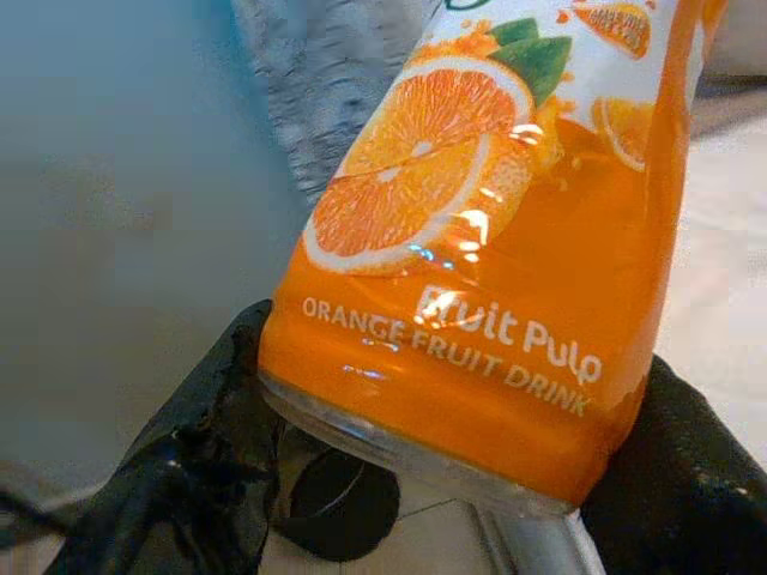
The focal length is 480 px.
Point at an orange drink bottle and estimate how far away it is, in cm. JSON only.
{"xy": [459, 334], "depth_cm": 5.7}
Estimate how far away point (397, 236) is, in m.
0.063
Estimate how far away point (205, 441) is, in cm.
6.3
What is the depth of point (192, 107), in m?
0.466
